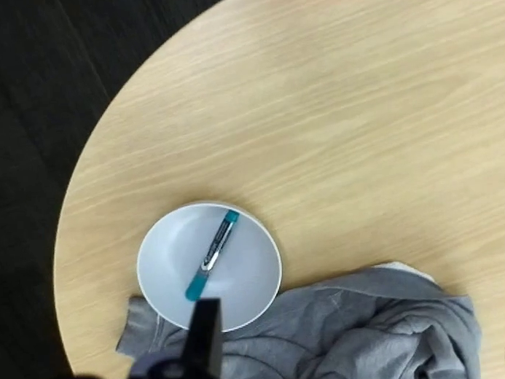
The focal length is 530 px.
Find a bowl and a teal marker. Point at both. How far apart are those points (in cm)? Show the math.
Bowl: at (245, 280), depth ≈ 68.7 cm
Teal marker: at (196, 287), depth ≈ 69.5 cm
Offset in the image plane ≈ 6.5 cm
Depth offset = 69.5 − 68.7 = 0.8 cm
Straight-line distance = √(offset in the image plane² + depth offset²) = √(6.5² + 0.8²) = 6.5 cm
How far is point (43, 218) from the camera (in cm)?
141.4
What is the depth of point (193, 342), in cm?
12.9
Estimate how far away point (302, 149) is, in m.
0.64
